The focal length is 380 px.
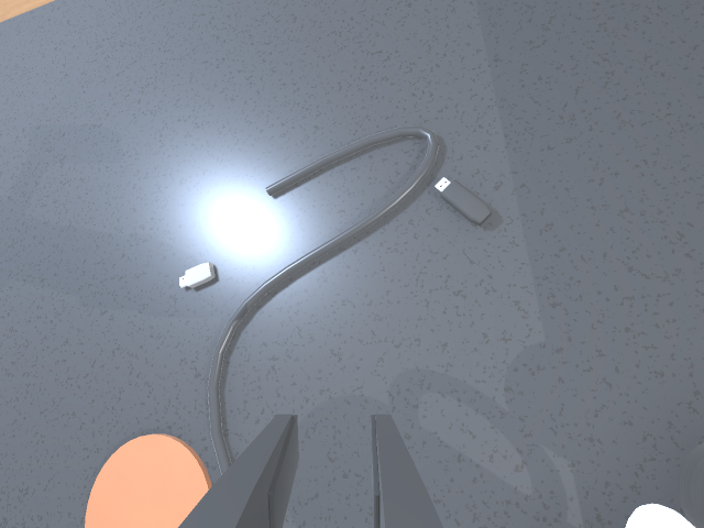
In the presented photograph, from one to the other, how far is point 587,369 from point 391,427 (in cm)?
13.6

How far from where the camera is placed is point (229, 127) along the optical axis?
308 millimetres

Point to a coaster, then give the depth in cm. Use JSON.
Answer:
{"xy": [147, 485], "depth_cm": 24.0}

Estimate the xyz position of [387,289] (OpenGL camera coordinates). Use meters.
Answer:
(0.022, -0.016, -0.235)

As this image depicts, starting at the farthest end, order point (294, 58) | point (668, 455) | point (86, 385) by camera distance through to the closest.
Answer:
point (294, 58) → point (86, 385) → point (668, 455)

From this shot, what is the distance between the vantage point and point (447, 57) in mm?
268

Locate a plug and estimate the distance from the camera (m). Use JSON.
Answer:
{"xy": [463, 201], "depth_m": 0.228}

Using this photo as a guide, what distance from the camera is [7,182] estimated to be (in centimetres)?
37.0

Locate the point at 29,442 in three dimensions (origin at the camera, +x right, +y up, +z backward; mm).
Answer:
(-236, -130, -279)

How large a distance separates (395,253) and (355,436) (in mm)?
110

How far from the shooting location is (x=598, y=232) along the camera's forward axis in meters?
0.210

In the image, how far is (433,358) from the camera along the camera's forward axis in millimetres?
217

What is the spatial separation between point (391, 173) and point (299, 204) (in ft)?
0.220

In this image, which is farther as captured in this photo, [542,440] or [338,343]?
[338,343]

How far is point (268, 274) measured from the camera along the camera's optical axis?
26.1cm

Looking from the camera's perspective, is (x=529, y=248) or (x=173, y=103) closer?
(x=529, y=248)

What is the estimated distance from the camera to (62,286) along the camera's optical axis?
12.29 inches

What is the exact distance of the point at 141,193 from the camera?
31.6cm

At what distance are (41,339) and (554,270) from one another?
374 millimetres
